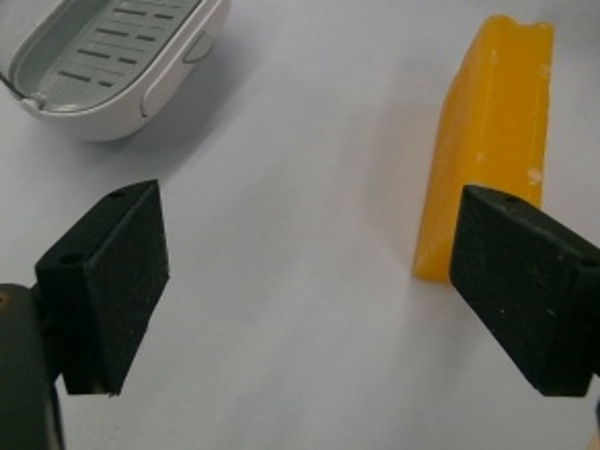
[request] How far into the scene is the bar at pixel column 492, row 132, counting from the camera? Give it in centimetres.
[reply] Depth: 17.6 centimetres.
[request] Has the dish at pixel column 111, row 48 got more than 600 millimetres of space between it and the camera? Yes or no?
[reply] No.
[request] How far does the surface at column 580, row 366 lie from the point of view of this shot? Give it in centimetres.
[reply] I'd say 8.1 centimetres.
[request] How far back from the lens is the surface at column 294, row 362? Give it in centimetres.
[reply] The depth is 20.7 centimetres.
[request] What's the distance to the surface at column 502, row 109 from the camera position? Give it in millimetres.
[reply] Approximately 180 millimetres.
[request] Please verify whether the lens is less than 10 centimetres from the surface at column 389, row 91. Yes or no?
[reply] No.
